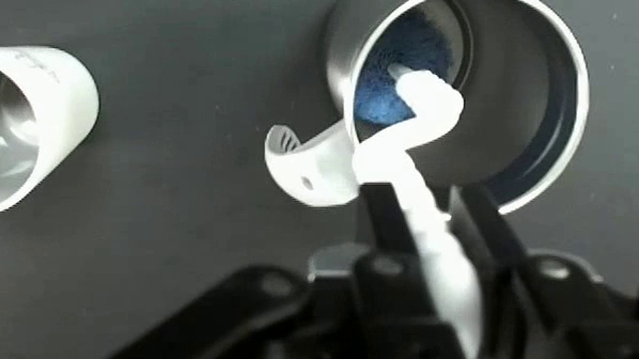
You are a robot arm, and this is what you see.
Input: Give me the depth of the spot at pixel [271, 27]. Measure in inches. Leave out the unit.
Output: 19.6
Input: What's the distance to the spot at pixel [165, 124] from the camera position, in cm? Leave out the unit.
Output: 51.2
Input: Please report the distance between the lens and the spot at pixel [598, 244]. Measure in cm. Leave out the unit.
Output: 53.8
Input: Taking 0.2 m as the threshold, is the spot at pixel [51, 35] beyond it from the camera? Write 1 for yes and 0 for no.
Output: 1
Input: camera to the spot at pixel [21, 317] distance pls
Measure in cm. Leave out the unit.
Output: 54.6
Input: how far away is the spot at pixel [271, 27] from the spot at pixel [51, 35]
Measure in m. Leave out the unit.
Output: 0.143
